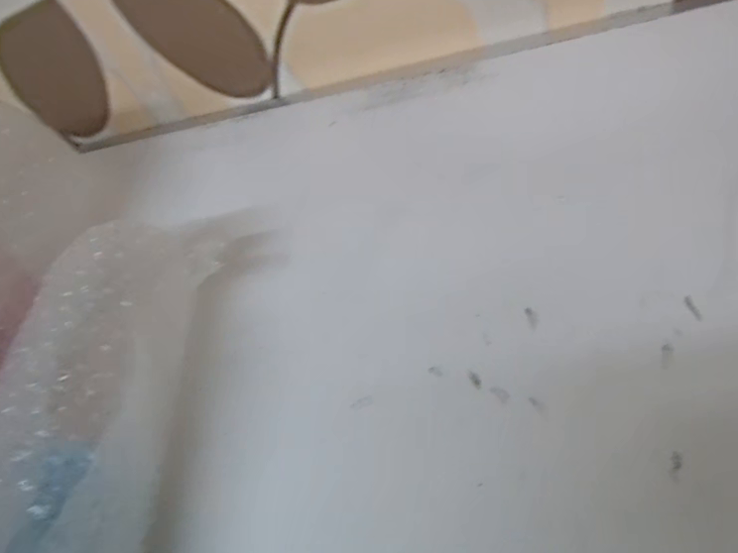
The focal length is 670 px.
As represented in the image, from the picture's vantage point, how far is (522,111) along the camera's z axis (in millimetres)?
401

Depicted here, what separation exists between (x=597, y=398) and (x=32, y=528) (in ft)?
0.698

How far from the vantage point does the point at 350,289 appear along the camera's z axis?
1.174 ft

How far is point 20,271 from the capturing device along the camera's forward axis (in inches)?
15.19

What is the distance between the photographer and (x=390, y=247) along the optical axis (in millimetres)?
368

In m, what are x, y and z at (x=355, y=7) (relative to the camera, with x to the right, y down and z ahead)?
(-0.003, -0.157, 0.447)

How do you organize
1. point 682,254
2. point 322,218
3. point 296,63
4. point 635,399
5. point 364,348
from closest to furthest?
point 635,399 → point 682,254 → point 364,348 → point 322,218 → point 296,63

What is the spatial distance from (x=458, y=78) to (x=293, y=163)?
0.118 meters

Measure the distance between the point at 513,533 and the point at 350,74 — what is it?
33.0cm

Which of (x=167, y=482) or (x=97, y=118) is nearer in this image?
(x=167, y=482)

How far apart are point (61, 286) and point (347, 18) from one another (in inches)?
9.23

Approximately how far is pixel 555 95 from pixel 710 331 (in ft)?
0.622

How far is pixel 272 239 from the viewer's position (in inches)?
16.20

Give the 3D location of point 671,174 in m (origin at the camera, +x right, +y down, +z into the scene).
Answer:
(0.156, -0.049, 0.324)

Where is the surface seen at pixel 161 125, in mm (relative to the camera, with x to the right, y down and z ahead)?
(-140, -98, 530)

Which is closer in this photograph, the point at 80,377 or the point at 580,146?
the point at 80,377

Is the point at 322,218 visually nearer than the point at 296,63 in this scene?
Yes

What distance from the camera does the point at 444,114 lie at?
427mm

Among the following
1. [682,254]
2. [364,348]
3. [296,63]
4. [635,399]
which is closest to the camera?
[635,399]

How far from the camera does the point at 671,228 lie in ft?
0.988

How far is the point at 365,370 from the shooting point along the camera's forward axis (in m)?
0.319

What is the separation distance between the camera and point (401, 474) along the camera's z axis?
0.912 ft

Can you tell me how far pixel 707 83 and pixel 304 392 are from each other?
0.887 ft
